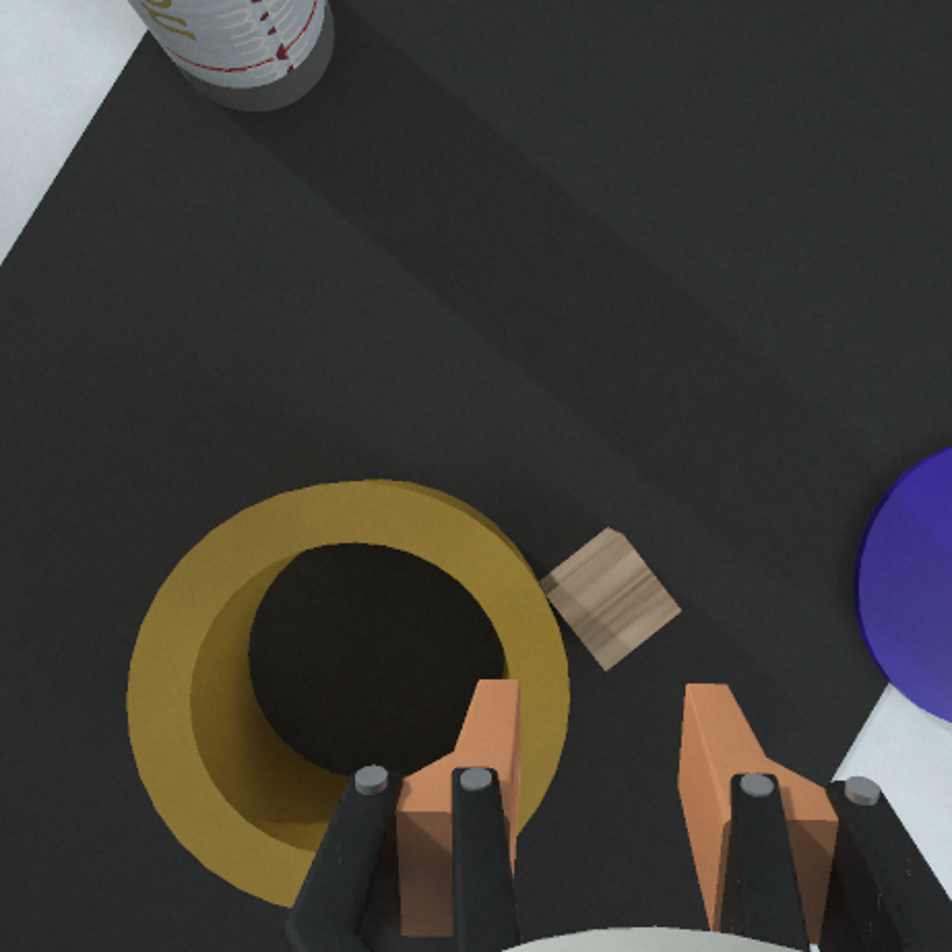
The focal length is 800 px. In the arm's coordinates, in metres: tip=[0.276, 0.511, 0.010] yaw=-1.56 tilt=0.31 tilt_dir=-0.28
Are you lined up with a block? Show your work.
Block: at (610, 597)
Spot straight below the gripper: (553, 630)
Offset right in the picture ≈ 0.013 m
Offset up in the picture ≈ 0.014 m
Picture right, in the arm's axes = (cos(yaw), sin(yaw)) = (cos(-1.56), sin(-1.56)) = (0.011, -1.000)
Picture up, in the arm's axes = (-sin(yaw), cos(yaw)) = (1.000, 0.011)
Move = offset right · picture right + offset up · picture up = 0.013 · (0.011, -1.000) + 0.014 · (1.000, 0.011) = (0.014, -0.013) m
Target = tip + move = (0.276, 0.511) + (0.014, -0.013) = (0.290, 0.498) m
Length of the move = √(0.014² + (-0.013)²) = 0.019 m
Lined up (within 0.02 m)? 0.019 < 0.02, so yes
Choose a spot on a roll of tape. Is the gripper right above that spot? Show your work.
Roll of tape: at (215, 707)
Spot straight below the gripper: (553, 630)
Offset right in the picture ≈ -0.089 m
Offset up in the picture ≈ -0.014 m
Picture right, in the arm's axes = (cos(yaw), sin(yaw)) = (cos(-1.56), sin(-1.56)) = (0.011, -1.000)
Picture up, in the arm's axes = (-sin(yaw), cos(yaw)) = (1.000, 0.011)
Move = offset right · picture right + offset up · picture up = -0.089 · (0.011, -1.000) + (-0.014) · (1.000, 0.011) = (-0.015, 0.089) m
Target = tip + move = (0.276, 0.511) + (-0.015, 0.089) = (0.261, 0.600) m
Length of the move = √((-0.015)² + 0.089²) = 0.090 m
Lined up (within 0.02 m)? 0.090 ≥ 0.02, so no
